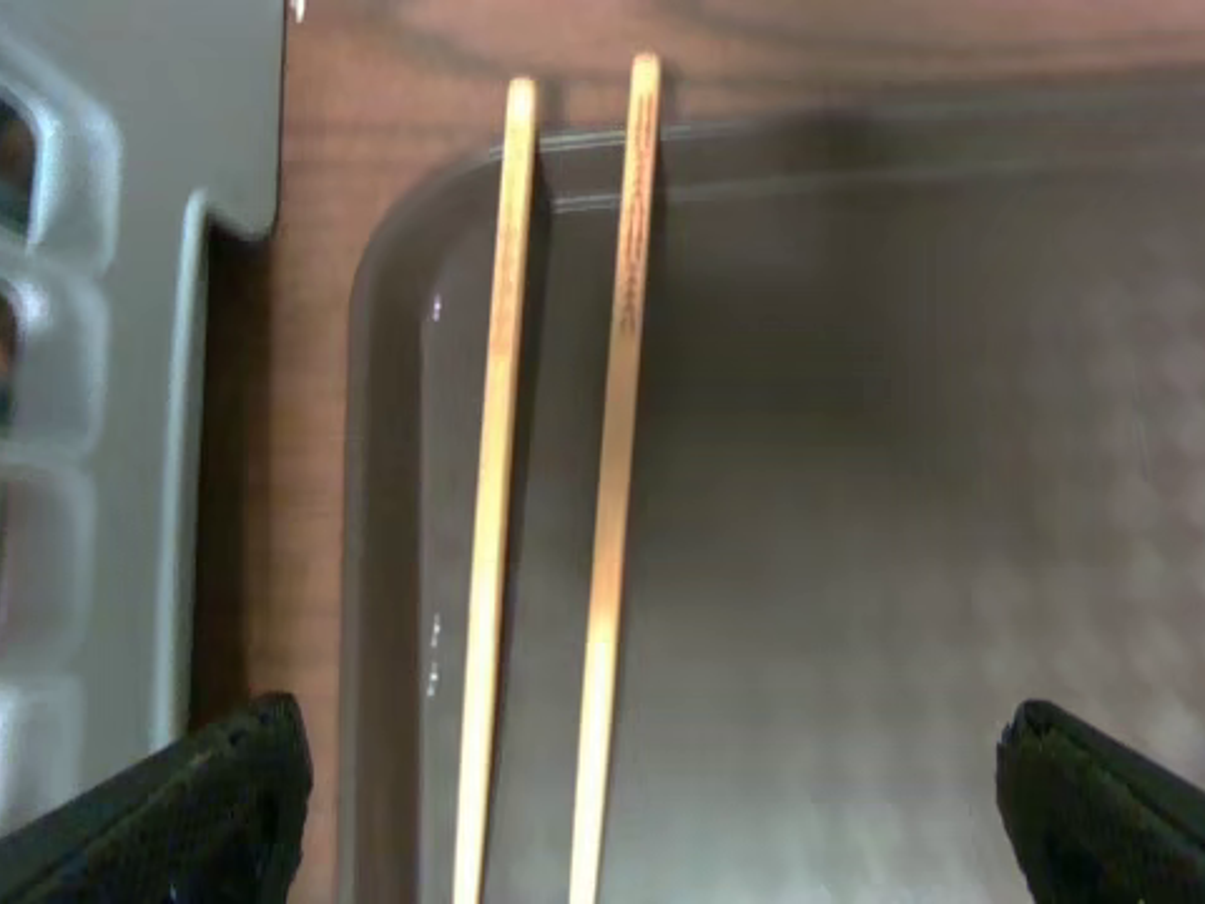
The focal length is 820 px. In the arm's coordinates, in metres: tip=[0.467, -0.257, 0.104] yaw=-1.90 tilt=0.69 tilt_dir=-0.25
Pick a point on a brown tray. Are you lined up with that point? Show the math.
Brown tray: pixel (1043, 465)
Going straight down, the gripper lands at: (679, 691)
Gap right in the image ≈ 0.090 m
Gap up in the image ≈ 0.055 m
Image right, in the arm's axes = (cos(yaw), sin(yaw)) = (cos(-1.90), sin(-1.90)) = (-0.323, -0.946)
Image up, in the arm's axes = (-sin(yaw), cos(yaw)) = (0.946, -0.323)
Move = gap right × image right + gap up × image up = 0.090 × (-0.323, -0.946) + 0.055 × (0.946, -0.323) = (0.023, -0.103) m
New position = tip + move = (0.467, -0.257) + (0.023, -0.103) = (0.490, -0.360) m
Distance to move = √(0.023² + (-0.103)²) = 0.106 m
Lined up (within 0.02 m)? 0.106 ≥ 0.02, so no
